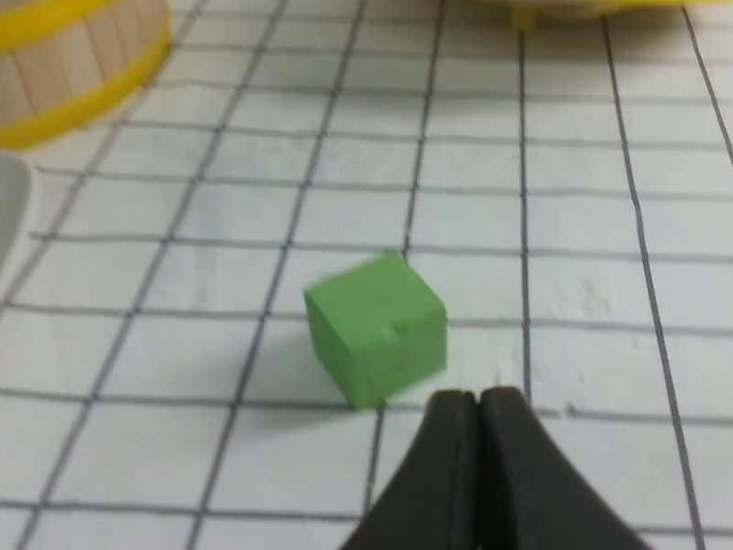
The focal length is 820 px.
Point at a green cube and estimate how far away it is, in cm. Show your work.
Pixel: (379, 330)
Endpoints: (346, 270), (412, 387)
Span in pixels = √((412 − 346)² + (387 − 270)²) = 134 px
Real span ≈ 4.5 cm
Distance from the camera = focal length × real span / span in pixels = 820 × 4.5 / 134 = 27.5 cm
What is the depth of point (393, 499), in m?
0.085
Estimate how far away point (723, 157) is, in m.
0.380
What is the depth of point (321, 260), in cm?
32.8
